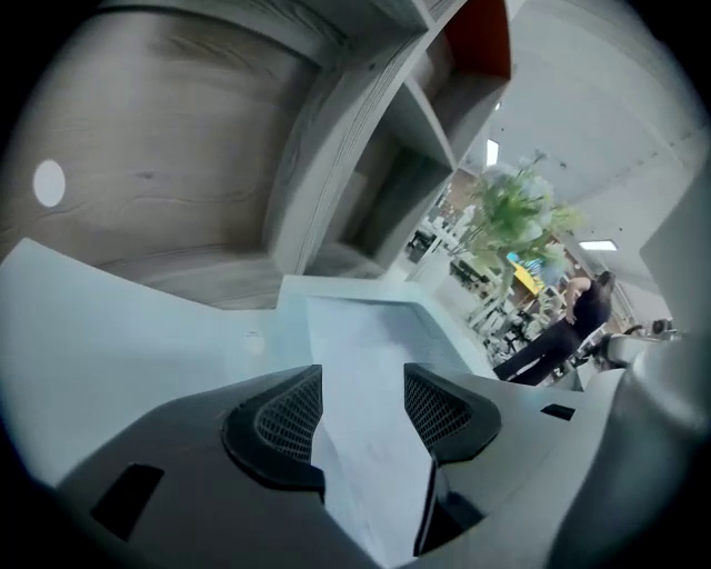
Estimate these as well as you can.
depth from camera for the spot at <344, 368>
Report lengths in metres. 0.161 metres
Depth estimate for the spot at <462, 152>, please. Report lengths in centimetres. 25.3 centimetres
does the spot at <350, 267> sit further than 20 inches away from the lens No
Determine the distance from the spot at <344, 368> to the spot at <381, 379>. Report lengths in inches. 1.7 inches
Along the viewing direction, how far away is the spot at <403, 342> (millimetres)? 219 millimetres
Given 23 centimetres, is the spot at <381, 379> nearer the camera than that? Yes
